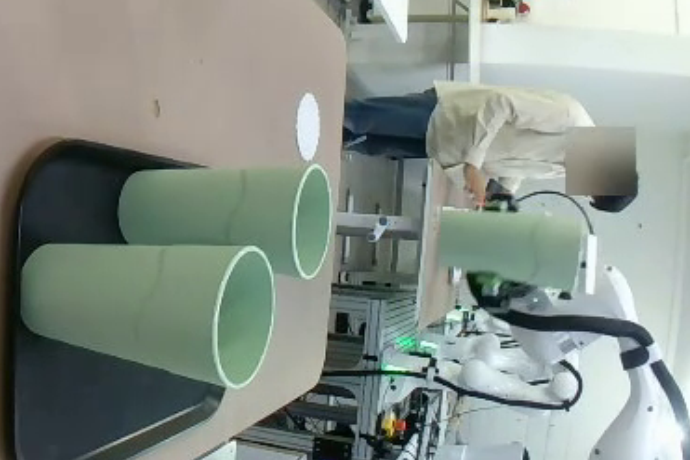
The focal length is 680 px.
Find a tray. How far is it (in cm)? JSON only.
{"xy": [84, 410], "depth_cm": 52.3}
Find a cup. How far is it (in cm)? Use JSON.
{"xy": [185, 308], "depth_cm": 37.3}
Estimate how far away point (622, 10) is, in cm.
362.4
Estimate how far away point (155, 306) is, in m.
0.382
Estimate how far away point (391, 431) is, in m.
2.594
